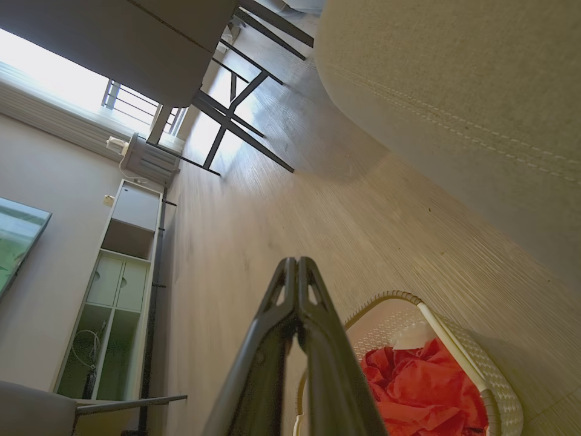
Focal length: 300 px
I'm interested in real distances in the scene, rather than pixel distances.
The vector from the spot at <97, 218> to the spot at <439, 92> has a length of 305.9cm.
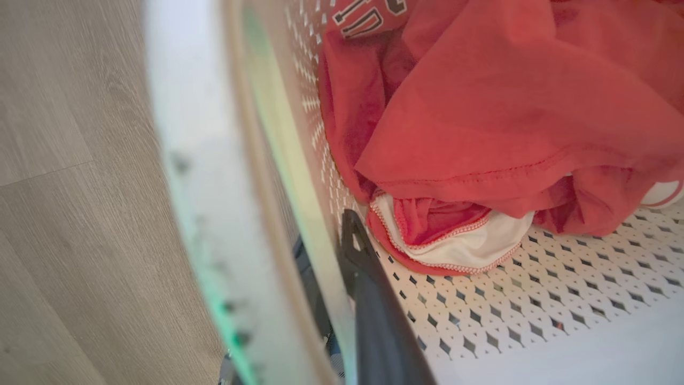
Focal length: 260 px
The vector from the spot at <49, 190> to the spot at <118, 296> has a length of 19.8cm.
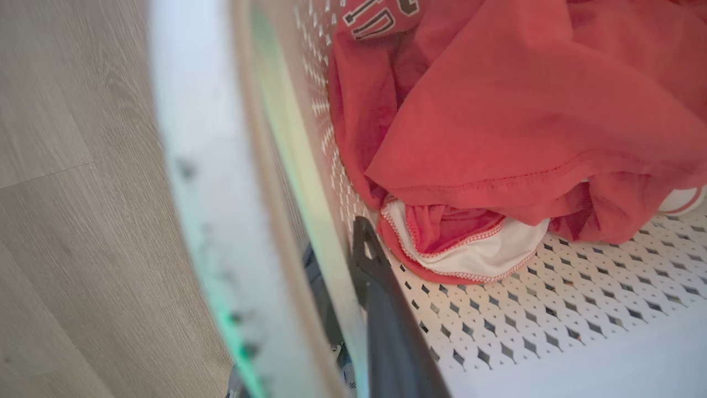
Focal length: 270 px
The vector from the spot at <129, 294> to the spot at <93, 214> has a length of 14.2cm.
